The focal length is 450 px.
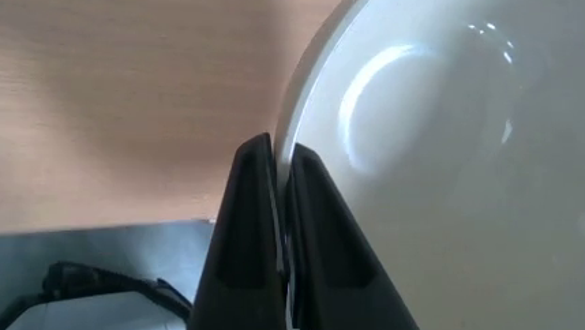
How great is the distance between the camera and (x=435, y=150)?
0.18 metres

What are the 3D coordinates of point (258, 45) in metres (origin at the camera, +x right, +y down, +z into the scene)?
(-0.016, -0.055, 0.204)

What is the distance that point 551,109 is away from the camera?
0.18 meters

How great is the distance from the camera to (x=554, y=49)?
16.8 cm

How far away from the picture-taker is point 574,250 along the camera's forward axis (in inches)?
6.86

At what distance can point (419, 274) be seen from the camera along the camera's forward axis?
0.563 feet

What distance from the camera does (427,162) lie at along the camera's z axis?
180 mm

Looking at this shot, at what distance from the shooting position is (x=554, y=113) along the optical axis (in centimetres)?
17.6

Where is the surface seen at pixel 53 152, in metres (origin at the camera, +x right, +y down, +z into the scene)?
(-0.082, -0.005, 0.145)

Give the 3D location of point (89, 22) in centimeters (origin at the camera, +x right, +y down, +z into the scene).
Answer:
(-7.3, -5.1, 15.3)

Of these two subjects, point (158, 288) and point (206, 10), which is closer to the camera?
point (206, 10)

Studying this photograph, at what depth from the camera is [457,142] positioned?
0.18 metres

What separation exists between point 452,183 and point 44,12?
16.3cm

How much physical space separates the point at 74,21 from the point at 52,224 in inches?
2.83

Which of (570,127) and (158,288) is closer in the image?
(570,127)

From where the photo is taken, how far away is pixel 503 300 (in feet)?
0.56

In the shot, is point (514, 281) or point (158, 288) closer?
point (514, 281)

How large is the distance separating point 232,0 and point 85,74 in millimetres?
75

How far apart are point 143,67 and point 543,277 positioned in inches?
6.70

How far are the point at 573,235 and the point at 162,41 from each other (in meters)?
0.17
